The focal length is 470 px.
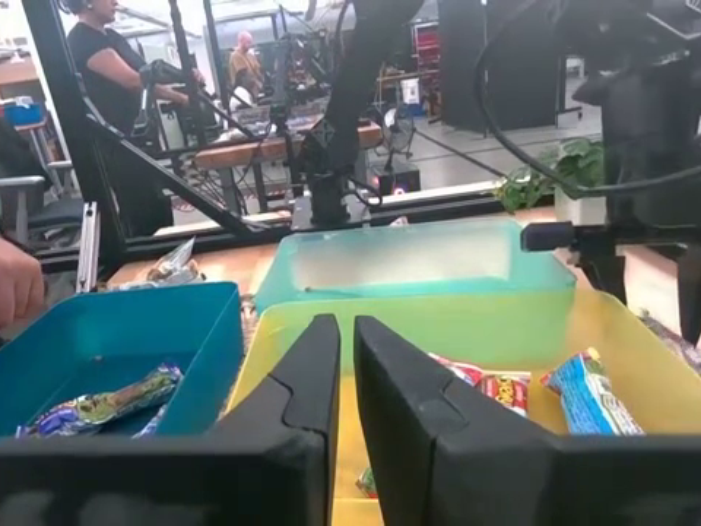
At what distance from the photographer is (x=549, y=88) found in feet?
14.049

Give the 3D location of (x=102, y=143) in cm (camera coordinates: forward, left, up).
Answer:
(69.4, 38.0, 18.3)

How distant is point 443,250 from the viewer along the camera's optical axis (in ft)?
1.788

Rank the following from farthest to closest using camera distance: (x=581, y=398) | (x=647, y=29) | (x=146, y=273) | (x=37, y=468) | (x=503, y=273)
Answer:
(x=146, y=273) > (x=503, y=273) > (x=647, y=29) > (x=581, y=398) > (x=37, y=468)

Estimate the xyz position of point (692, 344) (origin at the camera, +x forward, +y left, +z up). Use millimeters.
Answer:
(377, -256, -61)

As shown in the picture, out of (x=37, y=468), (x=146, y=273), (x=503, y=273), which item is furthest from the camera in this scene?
(x=146, y=273)

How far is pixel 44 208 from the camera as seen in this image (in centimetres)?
235.1

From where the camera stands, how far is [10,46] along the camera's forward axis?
3.021 metres

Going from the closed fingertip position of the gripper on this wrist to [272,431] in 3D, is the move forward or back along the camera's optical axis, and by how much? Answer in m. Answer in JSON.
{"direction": "back", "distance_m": 0.052}

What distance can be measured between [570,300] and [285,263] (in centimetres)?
27.9

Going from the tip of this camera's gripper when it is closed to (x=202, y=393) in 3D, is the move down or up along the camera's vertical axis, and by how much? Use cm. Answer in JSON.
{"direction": "down", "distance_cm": 7.0}

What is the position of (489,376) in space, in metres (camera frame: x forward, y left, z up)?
(0.344, -0.098, -0.080)

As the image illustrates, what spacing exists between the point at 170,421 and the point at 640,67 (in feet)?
1.299

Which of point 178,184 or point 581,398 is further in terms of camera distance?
point 178,184

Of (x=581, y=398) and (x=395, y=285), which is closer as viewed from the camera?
(x=581, y=398)

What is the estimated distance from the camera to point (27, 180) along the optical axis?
200.1 centimetres

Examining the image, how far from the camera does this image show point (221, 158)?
174.0 cm

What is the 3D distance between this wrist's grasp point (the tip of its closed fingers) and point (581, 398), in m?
0.258

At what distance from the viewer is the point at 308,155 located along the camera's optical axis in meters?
0.705

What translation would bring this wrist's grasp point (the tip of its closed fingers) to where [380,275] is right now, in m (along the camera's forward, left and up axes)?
(0.448, -0.033, 0.004)

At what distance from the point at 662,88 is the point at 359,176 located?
496 millimetres

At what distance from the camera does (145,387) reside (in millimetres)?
362

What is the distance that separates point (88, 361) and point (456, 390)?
1.549ft

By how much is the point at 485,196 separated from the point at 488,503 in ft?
2.545

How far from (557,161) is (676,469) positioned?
1.899 feet

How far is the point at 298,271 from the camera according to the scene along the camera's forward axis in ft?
1.832
